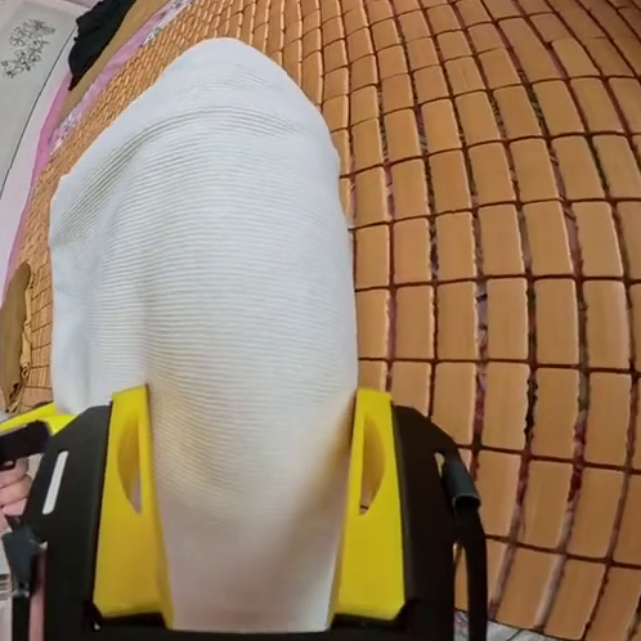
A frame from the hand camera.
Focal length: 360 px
Please give distance of pixel x=545, y=218 from pixel x=386, y=415.
A) 15.8 cm
B) 31.9 cm
C) 64.7 cm
D) 131.0 cm
A
Compute the depth of pixel x=386, y=415 in camera coordinates.
A) 10.3 cm
B) 21.0 cm
A
If I'm looking through this camera, how far away is pixel x=496, y=300?
A) 9.8 cm
B) 18.8 cm
C) 35.9 cm
D) 68.6 cm
B
Relative to pixel x=541, y=391, how far back does pixel x=40, y=148 sit?
A) 99.7 cm
B) 305.2 cm
C) 210.2 cm
D) 144.8 cm
A
Which is farther out, pixel x=545, y=218 or pixel x=400, y=108?
A) pixel x=400, y=108
B) pixel x=545, y=218
A
